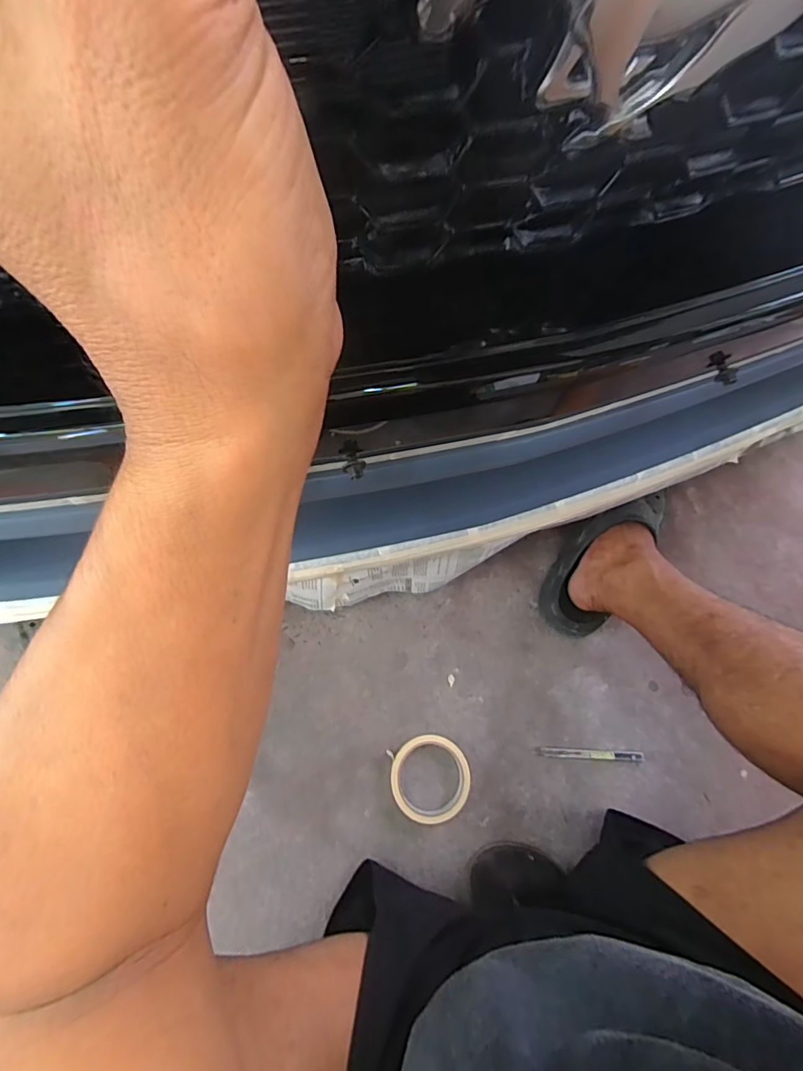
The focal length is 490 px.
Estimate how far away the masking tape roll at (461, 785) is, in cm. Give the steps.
Opposite edges: (429, 733), (429, 826)
Real size parallel to the image plane: about 11.5 cm
Size in pixels = 826 - 733 = 93 px
Distance from the camera = focal length * real size / size in pixels = 490 * 11.5 / 93 = 60.6 cm
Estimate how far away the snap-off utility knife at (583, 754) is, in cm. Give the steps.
Opposite edges: (536, 752), (644, 757)
Real size parallel to the image plane: about 13.9 cm
Size in pixels = sqrt((644 - 536)^2 + (757 - 752)^2) = 108 px
Distance from the camera = focal length * real size / size in pixels = 490 * 13.9 / 108 = 63.1 cm
